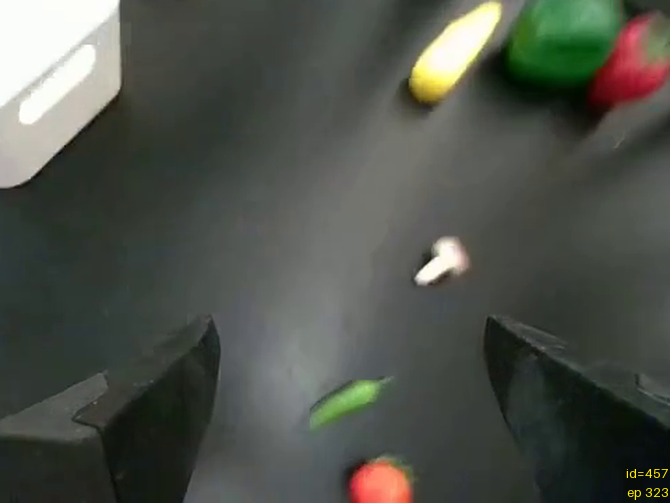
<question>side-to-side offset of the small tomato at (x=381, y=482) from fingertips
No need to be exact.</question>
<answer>1 inch right, approximately.</answer>
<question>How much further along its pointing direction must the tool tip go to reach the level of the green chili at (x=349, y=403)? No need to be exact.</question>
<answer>Around 6 inches forward.</answer>
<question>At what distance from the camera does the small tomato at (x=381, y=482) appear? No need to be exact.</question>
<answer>It's 10 inches away.</answer>
